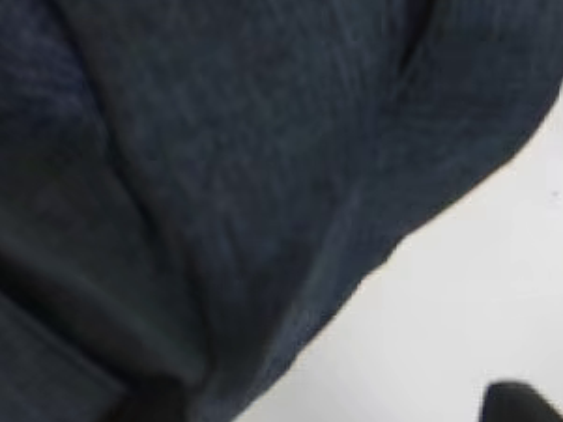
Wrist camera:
Query: Are the camera and the spot at x=389, y=297 separated by more than 0.56 m? Return a boolean.
Result: False
Query: What is the distance between the camera and the spot at x=528, y=288?
Result: Roughly 0.41 m.
Query: Estimate the real-world distance between the spot at x=511, y=299 and the spot at x=389, y=297.
Result: Roughly 0.06 m.
Query: What's the distance to the spot at x=447, y=370 from the camera position?
Result: Roughly 0.39 m.
Query: Looking at this photo, would you say the spot at x=375, y=385 is nearer to the camera than the spot at x=511, y=409? Return a boolean.
Result: False
Query: Checking: how far is the spot at x=375, y=385 from the spot at x=511, y=409?
Result: Roughly 0.28 m.
Query: Quick sanity check: the spot at x=511, y=299 more than 0.2 m out from the camera? Return a boolean.
Result: True
Query: distance from camera to the spot at x=345, y=346?
Result: Roughly 0.37 m.
